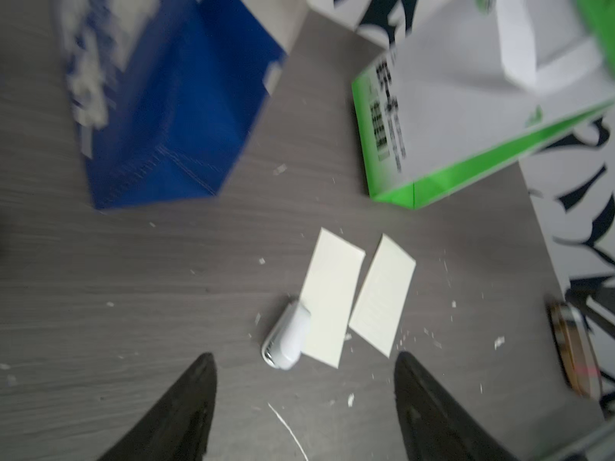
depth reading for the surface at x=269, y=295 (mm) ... 283
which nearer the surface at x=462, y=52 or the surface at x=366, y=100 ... surface at x=462, y=52
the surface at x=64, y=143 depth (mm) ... 230
